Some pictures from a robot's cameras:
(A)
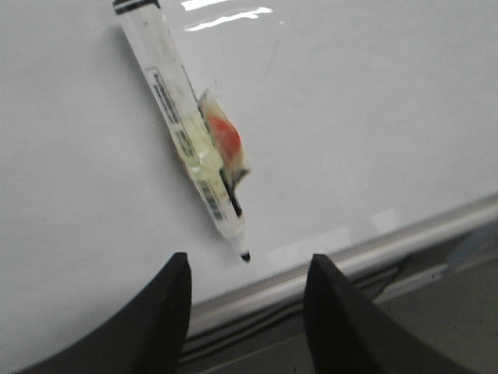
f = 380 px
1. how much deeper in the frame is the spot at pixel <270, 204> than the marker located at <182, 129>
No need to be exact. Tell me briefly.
The spot at pixel <270, 204> sits 5 cm further back.
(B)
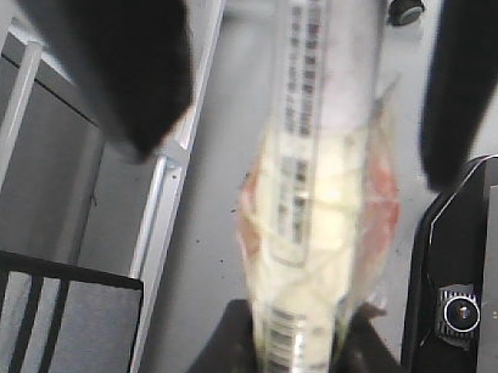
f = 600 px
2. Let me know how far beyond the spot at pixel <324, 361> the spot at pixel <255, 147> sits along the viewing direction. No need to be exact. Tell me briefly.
102 cm farther.
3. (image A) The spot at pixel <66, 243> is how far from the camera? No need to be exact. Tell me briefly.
About 19 cm from the camera.
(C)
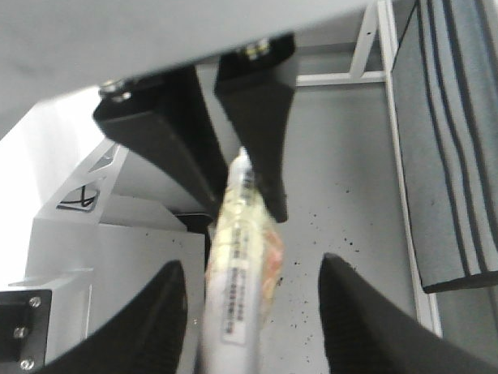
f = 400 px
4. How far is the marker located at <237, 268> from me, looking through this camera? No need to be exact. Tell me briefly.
Maybe 11 cm.
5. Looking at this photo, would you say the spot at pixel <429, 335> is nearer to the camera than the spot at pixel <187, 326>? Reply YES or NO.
YES
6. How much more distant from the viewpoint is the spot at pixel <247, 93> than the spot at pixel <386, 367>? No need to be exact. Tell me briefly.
Something like 4 cm.
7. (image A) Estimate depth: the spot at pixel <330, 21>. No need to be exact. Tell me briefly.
Approximately 18 cm.
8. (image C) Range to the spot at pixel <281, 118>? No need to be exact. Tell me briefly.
It's 11 cm away.
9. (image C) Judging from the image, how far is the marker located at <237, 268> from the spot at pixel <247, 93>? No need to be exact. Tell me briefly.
About 5 cm apart.
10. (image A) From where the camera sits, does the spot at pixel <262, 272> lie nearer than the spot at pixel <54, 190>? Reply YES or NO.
NO
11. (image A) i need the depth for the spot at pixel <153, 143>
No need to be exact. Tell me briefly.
About 18 cm.
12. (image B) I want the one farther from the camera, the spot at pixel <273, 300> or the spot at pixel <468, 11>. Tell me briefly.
I think the spot at pixel <273, 300>.
